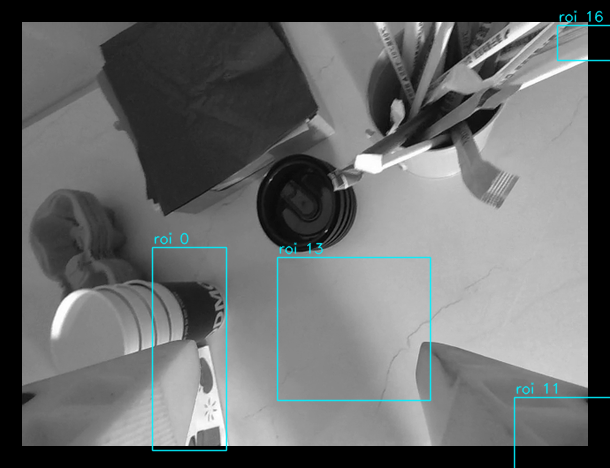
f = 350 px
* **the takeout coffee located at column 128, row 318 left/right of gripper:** Left
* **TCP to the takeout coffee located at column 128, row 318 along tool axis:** 145 millimetres
